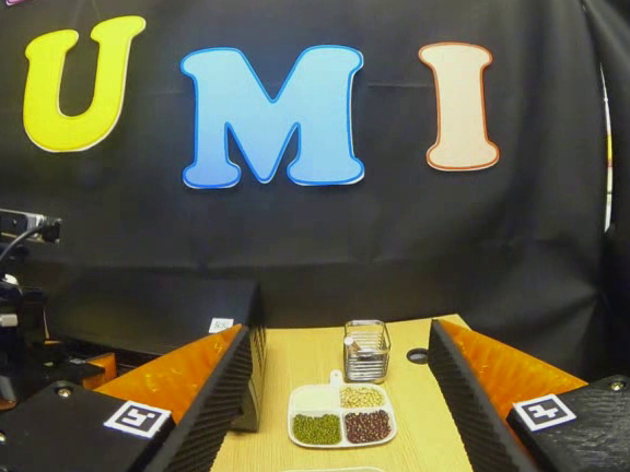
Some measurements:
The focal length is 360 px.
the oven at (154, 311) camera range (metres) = 0.47
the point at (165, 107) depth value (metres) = 0.60
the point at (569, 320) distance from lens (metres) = 0.77
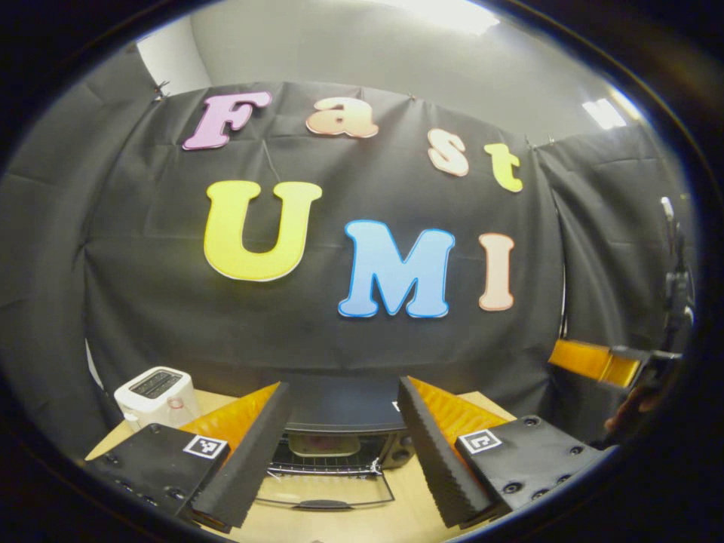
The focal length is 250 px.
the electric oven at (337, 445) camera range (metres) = 0.41
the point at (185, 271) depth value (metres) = 0.58
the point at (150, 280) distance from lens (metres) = 0.54
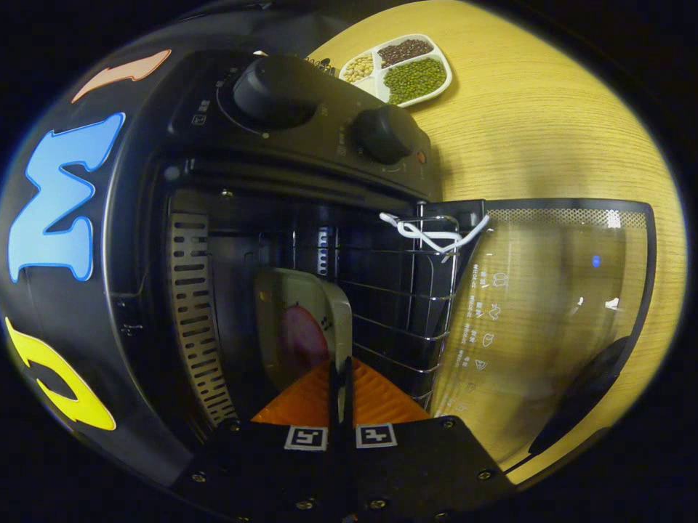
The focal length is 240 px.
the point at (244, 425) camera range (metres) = 0.06
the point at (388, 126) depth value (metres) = 0.09
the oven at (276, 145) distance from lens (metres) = 0.07
